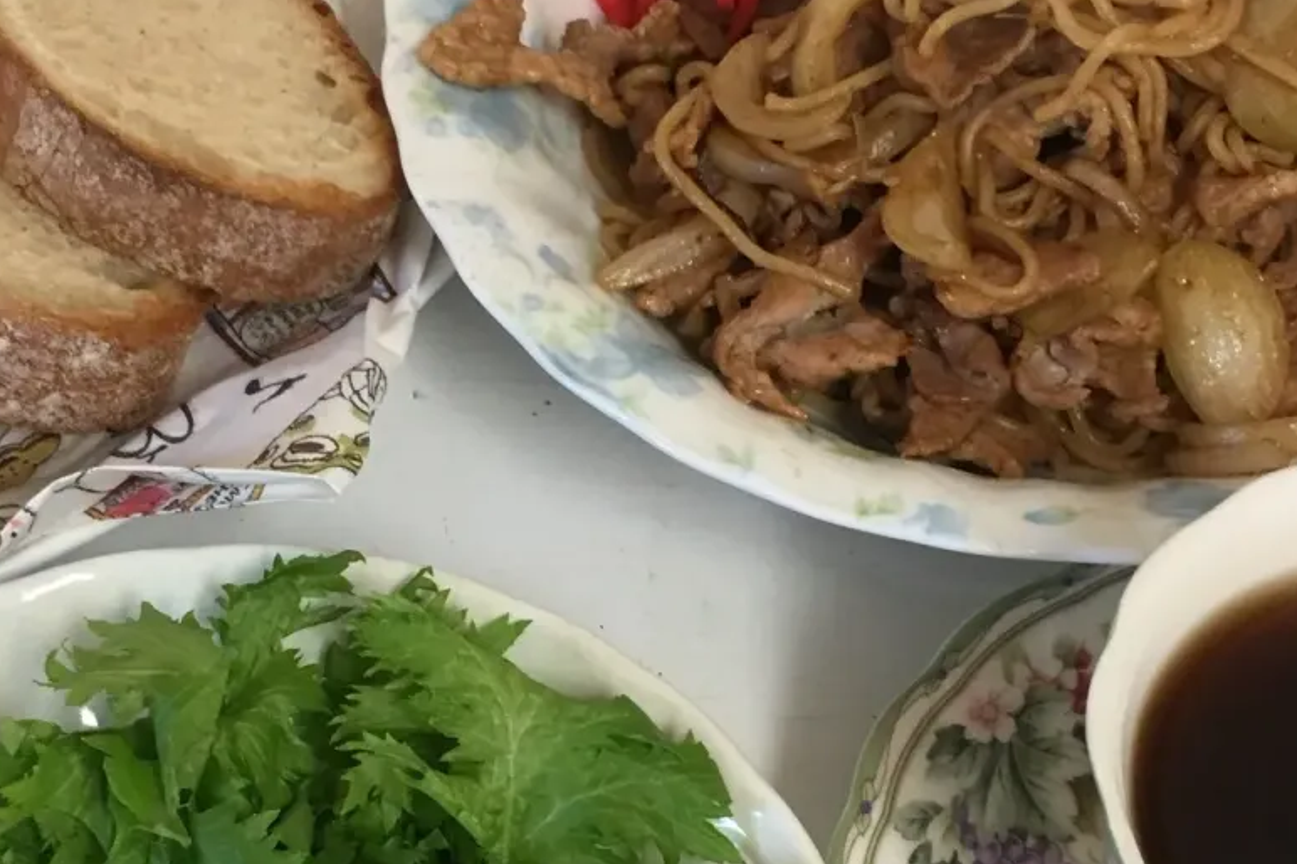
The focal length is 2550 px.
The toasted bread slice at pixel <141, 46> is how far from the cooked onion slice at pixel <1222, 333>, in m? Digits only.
0.185

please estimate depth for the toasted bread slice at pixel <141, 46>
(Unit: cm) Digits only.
43.2

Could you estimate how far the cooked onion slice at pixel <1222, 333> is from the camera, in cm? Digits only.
39.3

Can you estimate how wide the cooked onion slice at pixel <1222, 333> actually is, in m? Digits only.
0.019

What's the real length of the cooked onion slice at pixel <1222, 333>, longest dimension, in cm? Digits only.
2.9

